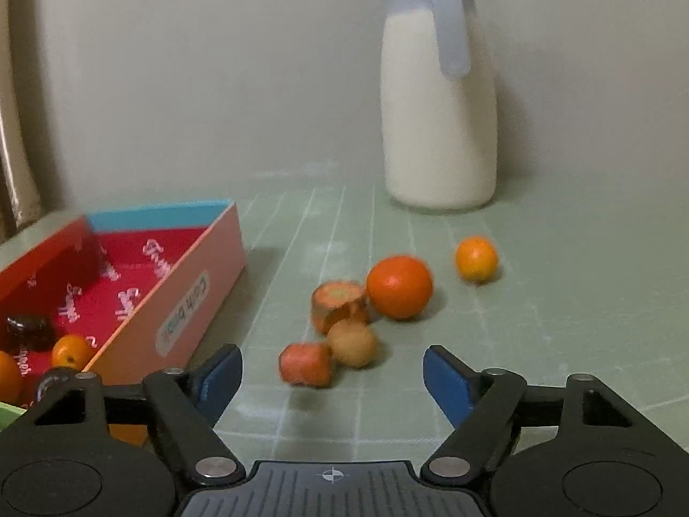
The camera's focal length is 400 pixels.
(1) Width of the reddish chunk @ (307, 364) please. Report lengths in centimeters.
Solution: approx. 2.7 cm
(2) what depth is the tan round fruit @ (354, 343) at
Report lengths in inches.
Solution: approx. 8.0 in
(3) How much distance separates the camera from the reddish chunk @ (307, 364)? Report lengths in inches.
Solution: approx. 7.5 in
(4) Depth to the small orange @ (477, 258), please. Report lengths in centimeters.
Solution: approx. 26.7 cm
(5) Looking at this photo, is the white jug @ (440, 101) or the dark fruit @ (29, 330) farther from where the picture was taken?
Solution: the white jug
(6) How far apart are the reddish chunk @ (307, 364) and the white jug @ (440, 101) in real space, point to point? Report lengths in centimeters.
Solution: approx. 28.5 cm
